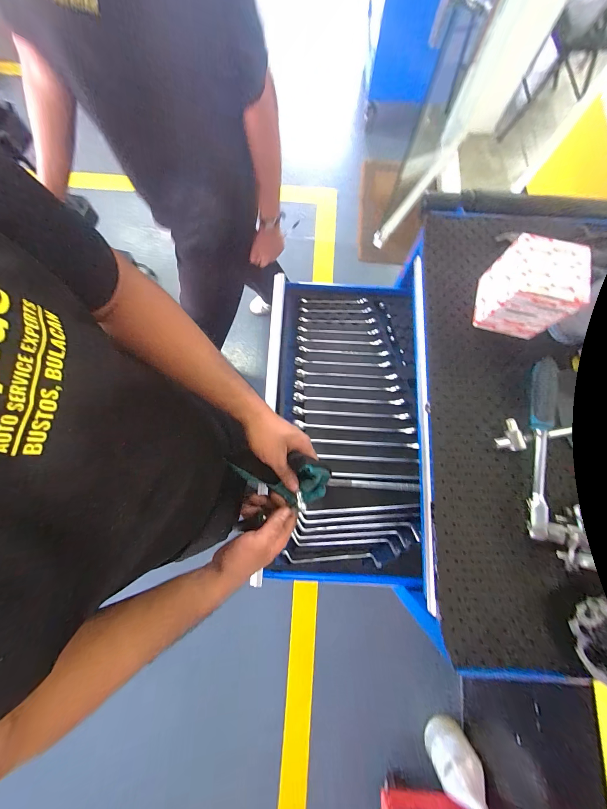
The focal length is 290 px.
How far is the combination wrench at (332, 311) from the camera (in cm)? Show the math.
Edges: (302, 310), (370, 312)
Real size across the view ≈ 14.9 cm
Size in the image = √((370 - 302)² + (312 - 310)²) = 68 px
Distance = focal length × real size / size in the image = 290 × 14.9 / 68 = 63.5 cm
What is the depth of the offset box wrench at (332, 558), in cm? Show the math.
Edges: (285, 557), (370, 558)
Real size across the view ≈ 15.4 cm
Size in the image = √((370 - 285)² + (558 - 557)²) = 85 px
Distance = focal length × real size / size in the image = 290 × 15.4 / 85 = 52.5 cm
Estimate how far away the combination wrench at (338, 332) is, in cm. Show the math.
Edges: (300, 332), (377, 333)
Real size across the view ≈ 16.5 cm
Size in the image = √((377 - 300)² + (333 - 332)²) = 77 px
Distance = focal length × real size / size in the image = 290 × 16.5 / 77 = 62.1 cm
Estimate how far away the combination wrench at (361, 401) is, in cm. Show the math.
Edges: (293, 396), (405, 401)
Real size across the view ≈ 22.7 cm
Size in the image = √((405 - 293)² + (401 - 396)²) = 112 px
Distance = focal length × real size / size in the image = 290 × 22.7 / 112 = 58.8 cm
